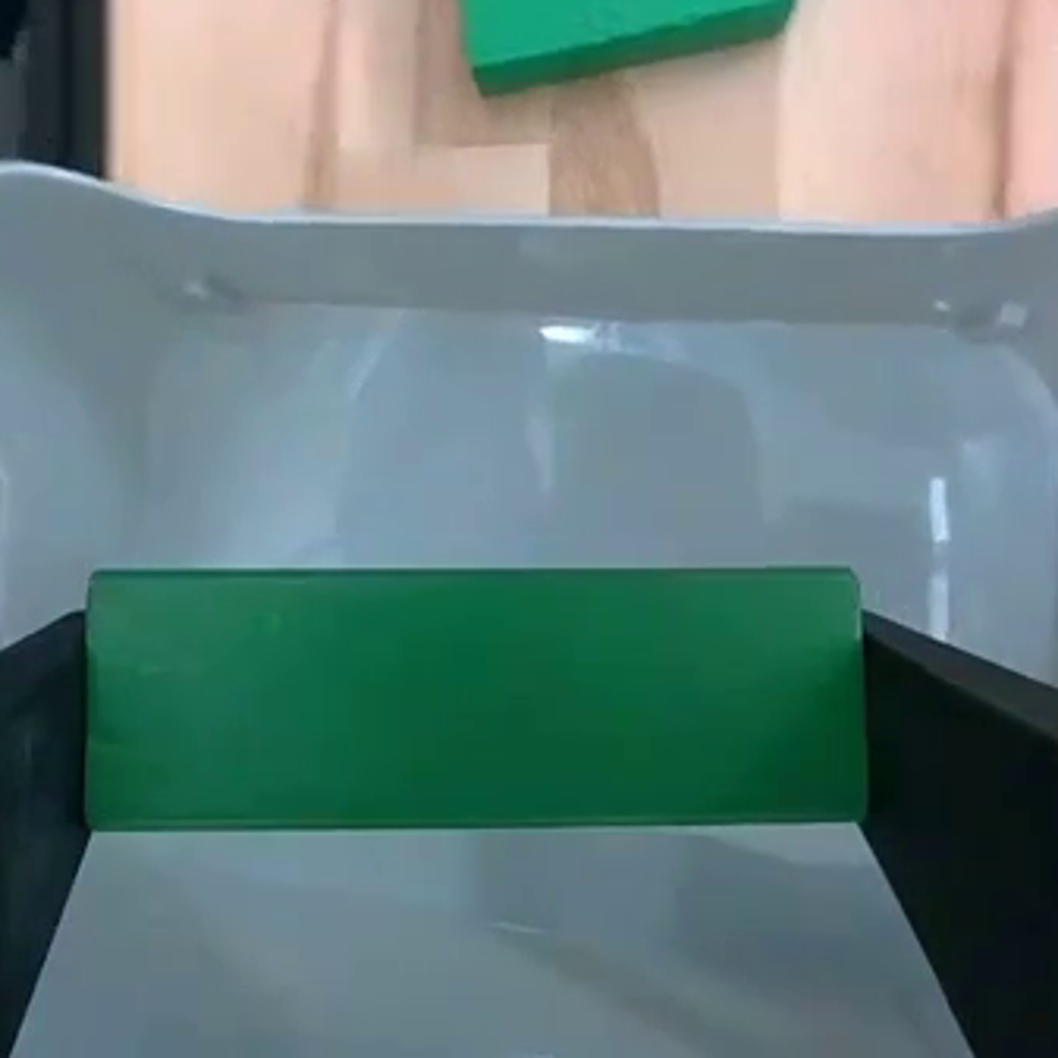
> From where the camera stands, is the green block at pixel (318, 698) or the translucent grey bin closer?
[A] the green block [B] the translucent grey bin
A
> How long is the green block at pixel (318, 698), measured along its longest visible side?
[A] 7.4 centimetres [B] 4.7 centimetres [C] 3.0 centimetres [D] 1.9 centimetres
A
> how wide would u say the green block at pixel (318, 698) is
[A] 2.4 centimetres [B] 1.2 centimetres
A
